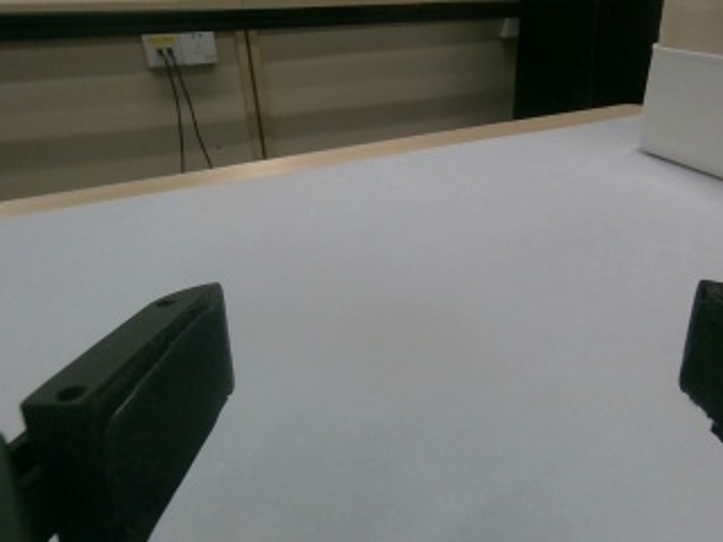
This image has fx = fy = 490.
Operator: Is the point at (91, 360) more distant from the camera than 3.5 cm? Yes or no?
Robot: yes
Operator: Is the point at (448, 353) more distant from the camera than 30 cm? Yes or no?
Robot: no
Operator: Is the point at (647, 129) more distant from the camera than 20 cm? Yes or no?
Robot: yes
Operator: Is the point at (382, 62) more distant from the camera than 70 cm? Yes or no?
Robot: yes
